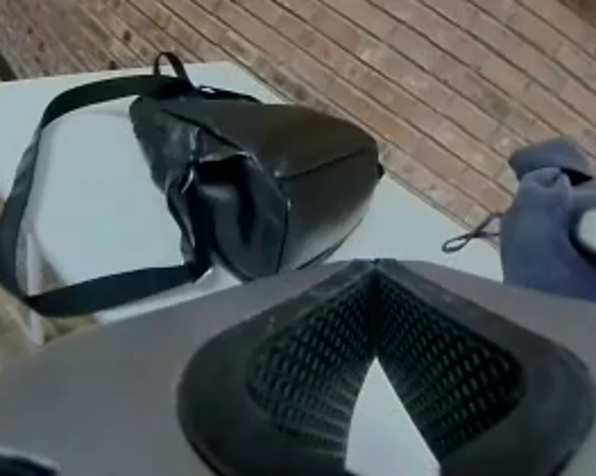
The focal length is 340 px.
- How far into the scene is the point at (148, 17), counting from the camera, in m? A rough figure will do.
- 0.82 meters
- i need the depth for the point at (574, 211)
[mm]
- 158 millimeters
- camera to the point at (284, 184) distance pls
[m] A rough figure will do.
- 0.33 meters
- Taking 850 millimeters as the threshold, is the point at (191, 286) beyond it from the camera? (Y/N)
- N
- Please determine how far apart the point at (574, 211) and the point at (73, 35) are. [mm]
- 1398 millimeters
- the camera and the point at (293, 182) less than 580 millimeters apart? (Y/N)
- Y
